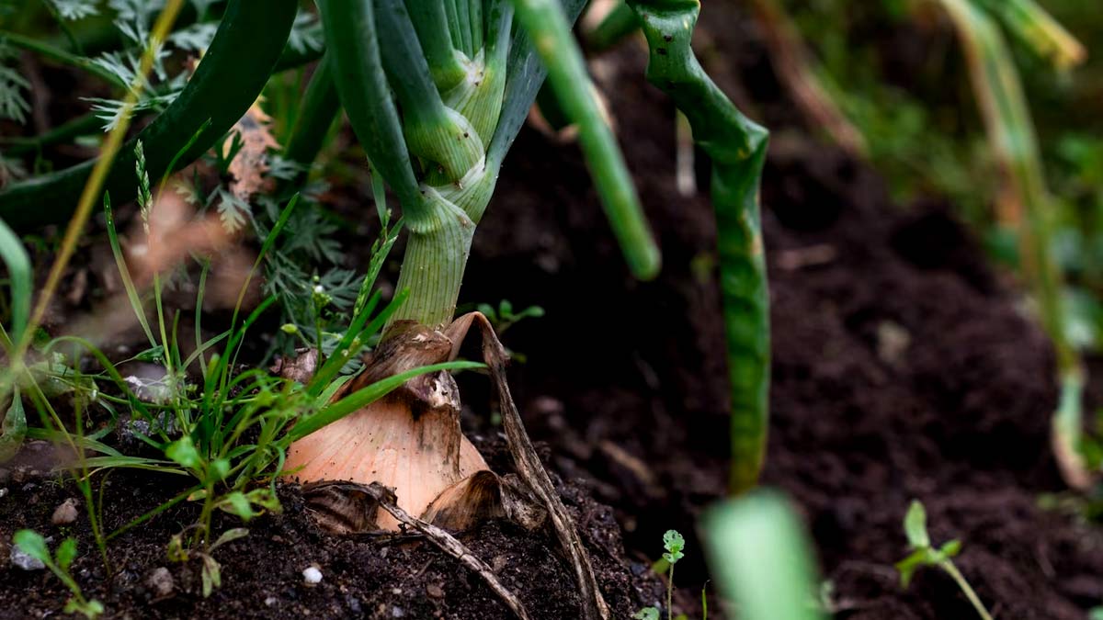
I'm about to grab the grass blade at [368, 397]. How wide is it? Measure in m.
0.004 m

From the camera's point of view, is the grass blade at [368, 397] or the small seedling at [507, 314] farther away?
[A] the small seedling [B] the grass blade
[A] the small seedling

